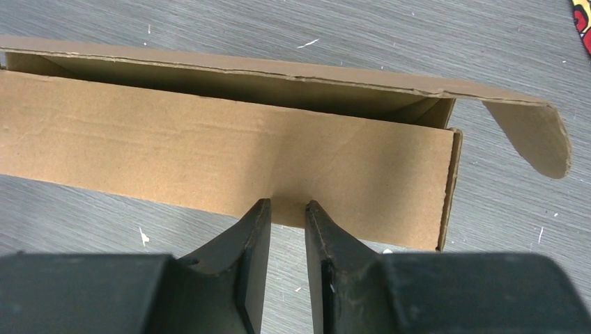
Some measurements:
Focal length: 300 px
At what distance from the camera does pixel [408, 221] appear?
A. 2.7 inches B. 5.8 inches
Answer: B.
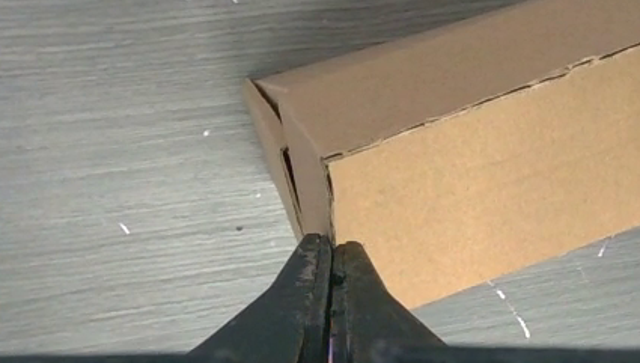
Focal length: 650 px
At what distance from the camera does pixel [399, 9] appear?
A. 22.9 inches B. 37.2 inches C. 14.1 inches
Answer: C.
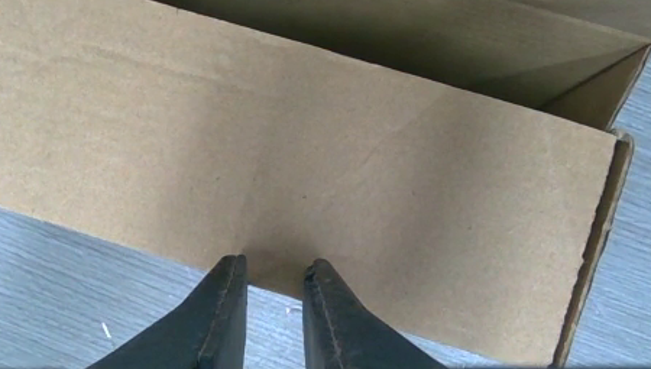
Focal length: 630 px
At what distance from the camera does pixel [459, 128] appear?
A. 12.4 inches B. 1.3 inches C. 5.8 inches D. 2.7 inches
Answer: C.
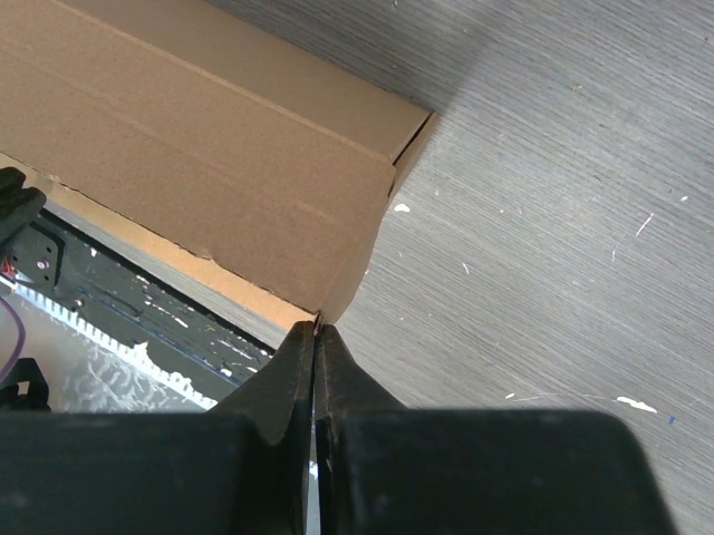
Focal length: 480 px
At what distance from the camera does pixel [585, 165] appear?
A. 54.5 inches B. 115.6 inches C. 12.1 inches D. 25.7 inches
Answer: C.
